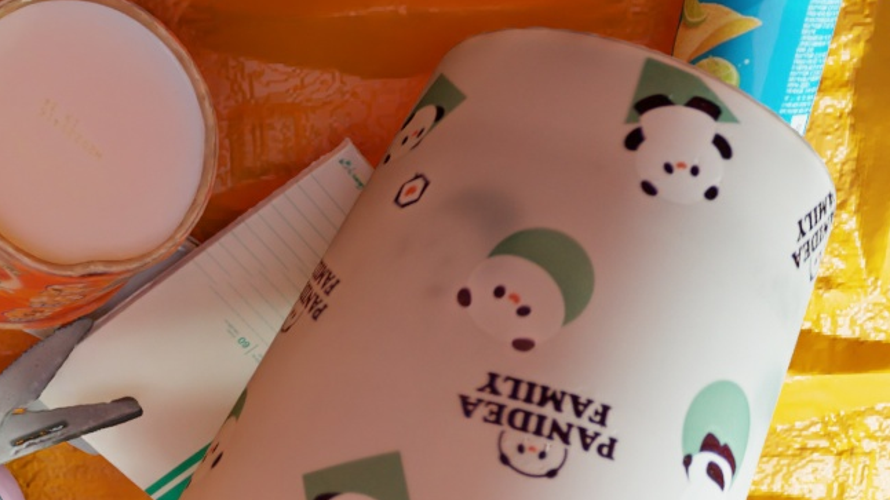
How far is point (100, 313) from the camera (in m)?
0.660
